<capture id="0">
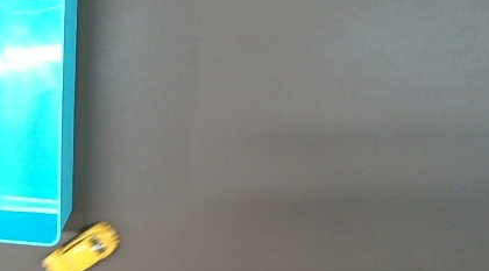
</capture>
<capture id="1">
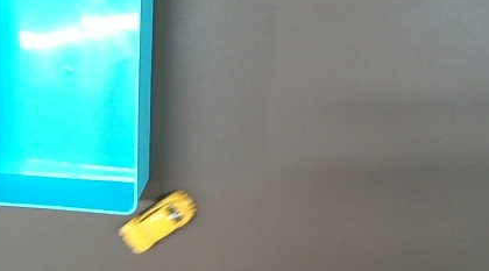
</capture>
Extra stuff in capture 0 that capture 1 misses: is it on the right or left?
Right.
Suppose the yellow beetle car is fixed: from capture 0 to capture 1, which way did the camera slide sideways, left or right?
Left.
